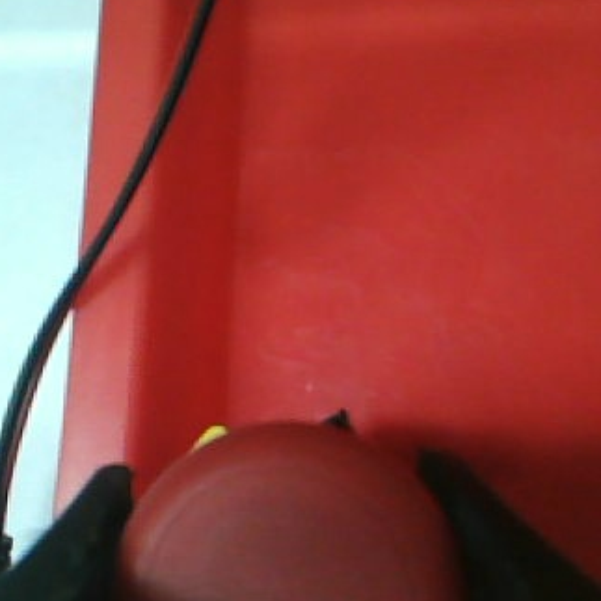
To move the red tray at 572,229 closer to the middle of the picture, which way would it have to go, left or right? Answer: left
For someone looking through this camera's viewfinder, is the red tray at 572,229 on their left or right? Answer: right
